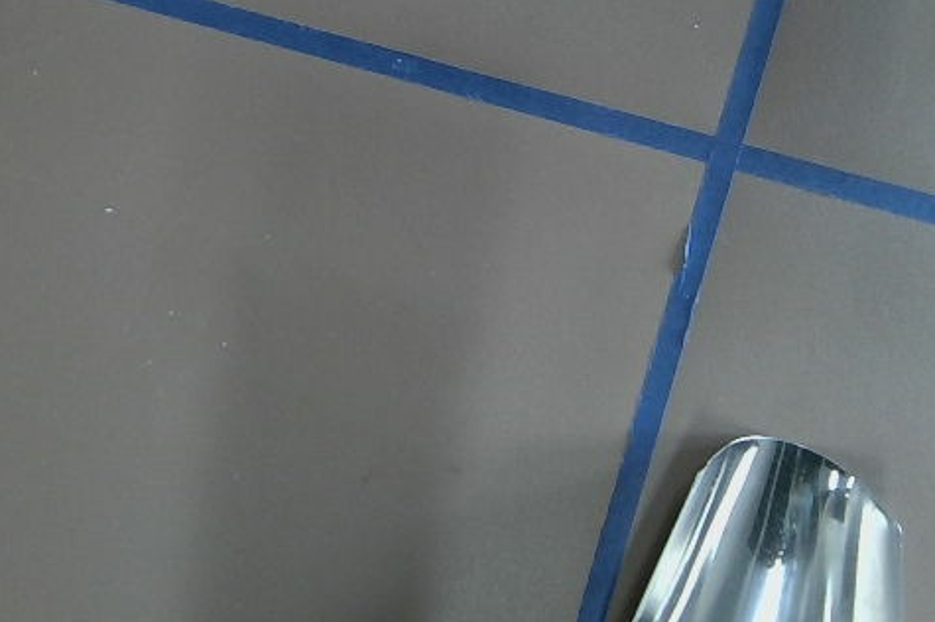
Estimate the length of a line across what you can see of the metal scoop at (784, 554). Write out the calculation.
Actual size: about 8.3 cm
Edges: (662, 554), (902, 554)
Size in the image = 902 - 662 = 240 px
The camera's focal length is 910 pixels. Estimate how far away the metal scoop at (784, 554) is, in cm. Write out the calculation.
Distance from the camera = focal length * actual size / size in the image = 910 * 8.3 / 240 = 31.5 cm
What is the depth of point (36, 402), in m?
0.344
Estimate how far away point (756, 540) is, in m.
0.317
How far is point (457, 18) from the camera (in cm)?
33.3
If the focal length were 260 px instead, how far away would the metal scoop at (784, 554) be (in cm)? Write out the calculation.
Distance from the camera = focal length * actual size / size in the image = 260 * 8.3 / 240 = 9.0 cm
